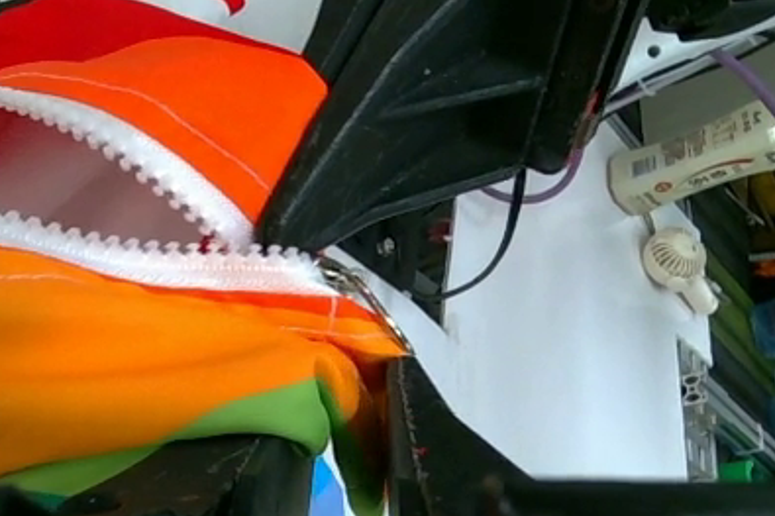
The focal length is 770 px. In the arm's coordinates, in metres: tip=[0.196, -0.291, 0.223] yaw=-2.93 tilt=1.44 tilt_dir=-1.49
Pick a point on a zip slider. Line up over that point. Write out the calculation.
Zip slider: at (332, 273)
Where the gripper would land: (347, 367)
Offset right in the image ≈ -0.011 m
Offset up in the image ≈ 0.014 m
Image right, in the arm's axes = (cos(yaw), sin(yaw)) = (cos(-2.93), sin(-2.93)) = (-0.978, -0.210)
Image up, in the arm's axes = (-sin(yaw), cos(yaw)) = (0.210, -0.978)
Move = offset right × image right + offset up × image up = -0.011 × (-0.978, -0.210) + 0.014 × (0.210, -0.978) = (0.014, -0.011) m
New position = tip + move = (0.196, -0.291) + (0.014, -0.011) = (0.210, -0.302) m
Distance to move = √(0.014² + (-0.011)²) = 0.018 m
Lined up to begin with (within 0.02 m)? 0.018 < 0.02, so yes
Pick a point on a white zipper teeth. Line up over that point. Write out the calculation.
White zipper teeth: at (140, 155)
Where the gripper would land: (347, 367)
Offset right in the image ≈ -0.049 m
Offset up in the image ≈ 0.026 m
Image right, in the arm's axes = (cos(yaw), sin(yaw)) = (cos(-2.93), sin(-2.93)) = (-0.978, -0.210)
Image up, in the arm's axes = (-sin(yaw), cos(yaw)) = (0.210, -0.978)
Move = offset right × image right + offset up × image up = -0.049 × (-0.978, -0.210) + 0.026 × (0.210, -0.978) = (0.053, -0.015) m
New position = tip + move = (0.196, -0.291) + (0.053, -0.015) = (0.249, -0.306) m
Distance to move = √(0.053² + (-0.015)²) = 0.055 m
Lined up to begin with (within 0.02 m)? 0.055 ≥ 0.02, so no
